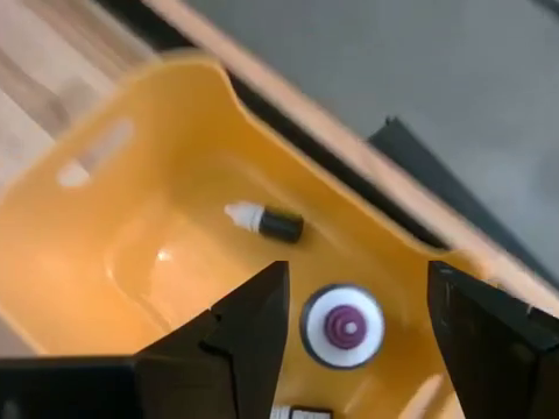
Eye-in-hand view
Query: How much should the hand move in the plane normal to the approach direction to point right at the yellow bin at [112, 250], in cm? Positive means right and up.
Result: [-14.3, -4.9]
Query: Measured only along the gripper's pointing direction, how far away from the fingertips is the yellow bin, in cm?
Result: 11.1
